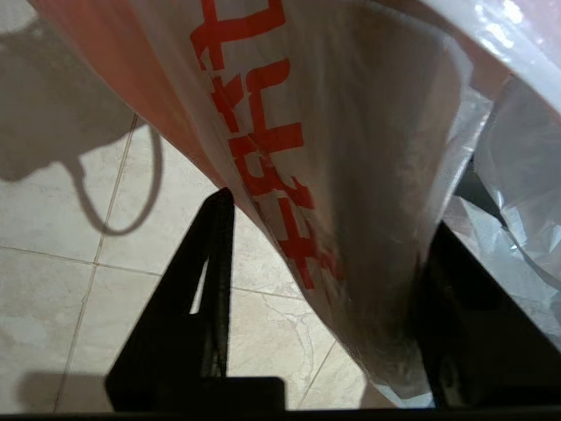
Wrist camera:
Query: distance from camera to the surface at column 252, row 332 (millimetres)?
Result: 445 millimeters.
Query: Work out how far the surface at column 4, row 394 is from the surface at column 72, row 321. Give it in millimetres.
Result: 114 millimeters.
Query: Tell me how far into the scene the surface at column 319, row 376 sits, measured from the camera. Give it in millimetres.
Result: 514 millimeters.
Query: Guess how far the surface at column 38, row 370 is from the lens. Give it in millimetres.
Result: 385 millimeters.
